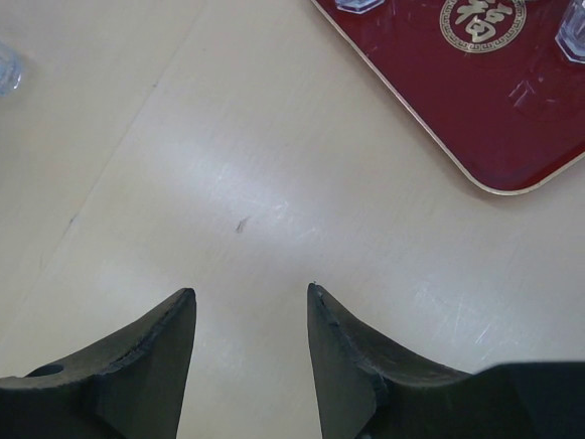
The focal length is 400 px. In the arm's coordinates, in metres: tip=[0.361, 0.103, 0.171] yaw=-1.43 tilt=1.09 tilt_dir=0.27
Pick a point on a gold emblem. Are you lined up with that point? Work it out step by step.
Gold emblem: pixel (476, 25)
Spot straight below the gripper: (309, 310)
Gap right in the picture: about 0.128 m
Gap up in the picture: about 0.193 m
Picture right, in the arm's axes = (cos(yaw), sin(yaw)) = (cos(-1.43), sin(-1.43)) = (0.140, -0.990)
Picture up, in the arm's axes = (-sin(yaw), cos(yaw)) = (0.990, 0.140)
Move = gap right * picture right + gap up * picture up = 0.128 * (0.140, -0.990) + 0.193 * (0.990, 0.140) = (0.209, -0.100) m
Target = tip + move = (0.361, 0.103) + (0.209, -0.100) = (0.570, 0.003) m
Distance to move = sqrt(0.209^2 + (-0.100)^2) = 0.232 m
Lined up (within 0.02 m)? 0.232 >= 0.02, so no
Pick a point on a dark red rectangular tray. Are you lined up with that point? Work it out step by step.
Dark red rectangular tray: pixel (478, 69)
Spot straight below the gripper: (309, 310)
Gap right in the picture: about 0.127 m
Gap up in the picture: about 0.159 m
Picture right, in the arm's axes = (cos(yaw), sin(yaw)) = (cos(-1.43), sin(-1.43)) = (0.140, -0.990)
Picture up, in the arm's axes = (-sin(yaw), cos(yaw)) = (0.990, 0.140)
Move = gap right * picture right + gap up * picture up = 0.127 * (0.140, -0.990) + 0.159 * (0.990, 0.140) = (0.175, -0.103) m
Target = tip + move = (0.361, 0.103) + (0.175, -0.103) = (0.536, 0.000) m
Distance to move = sqrt(0.175^2 + (-0.103)^2) = 0.203 m
Lined up (within 0.02 m)? 0.203 >= 0.02, so no
